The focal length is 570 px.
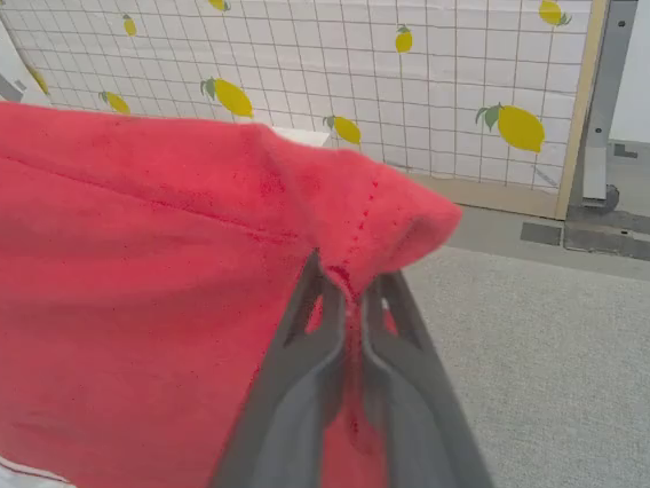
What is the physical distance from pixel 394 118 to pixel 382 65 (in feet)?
0.36

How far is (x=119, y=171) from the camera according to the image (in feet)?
0.47

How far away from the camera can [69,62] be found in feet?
4.29

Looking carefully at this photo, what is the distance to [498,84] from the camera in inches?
36.65

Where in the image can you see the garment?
(57, 281)

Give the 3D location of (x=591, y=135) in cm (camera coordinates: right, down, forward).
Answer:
(51.3, -20.7, 106.6)

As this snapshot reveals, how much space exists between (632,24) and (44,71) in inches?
50.94

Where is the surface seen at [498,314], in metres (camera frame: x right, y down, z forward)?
(0.160, 0.064, 0.520)

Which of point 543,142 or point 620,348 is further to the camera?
point 543,142

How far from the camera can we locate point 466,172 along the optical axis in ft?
3.56

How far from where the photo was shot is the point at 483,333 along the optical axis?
0.51 meters

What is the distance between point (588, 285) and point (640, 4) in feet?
2.15

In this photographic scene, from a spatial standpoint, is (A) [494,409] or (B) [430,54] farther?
(B) [430,54]

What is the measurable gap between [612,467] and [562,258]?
612 mm

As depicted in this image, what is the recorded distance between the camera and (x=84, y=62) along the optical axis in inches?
50.70

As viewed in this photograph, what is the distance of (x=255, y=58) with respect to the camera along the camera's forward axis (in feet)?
3.58

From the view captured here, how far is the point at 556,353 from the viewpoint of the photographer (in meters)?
0.48

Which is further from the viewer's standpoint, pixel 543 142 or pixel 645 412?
pixel 543 142
